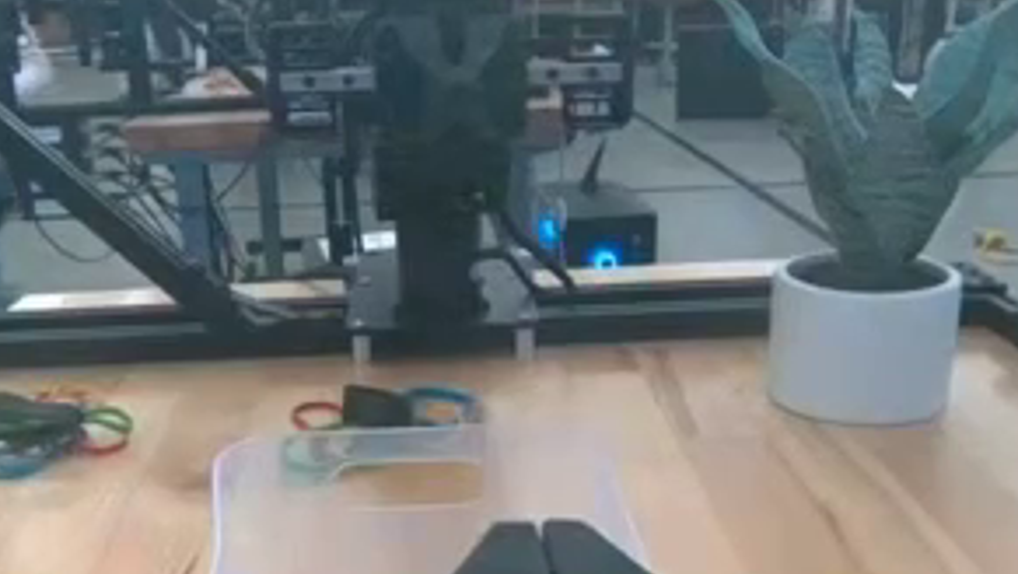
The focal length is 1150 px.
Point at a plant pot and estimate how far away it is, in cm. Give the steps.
Location: (858, 341)
Edges: (770, 338), (956, 345)
Size in pixels = √((956 − 770)² + (345 − 338)²) = 186 px
Physical size ≈ 9.7 cm
Distance from the camera = focal length × physical size ÷ size in pixels = 1150 × 9.7 ÷ 186 = 60.0 cm
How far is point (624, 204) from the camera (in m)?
3.409
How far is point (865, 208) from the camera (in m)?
0.617
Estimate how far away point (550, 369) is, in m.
0.730
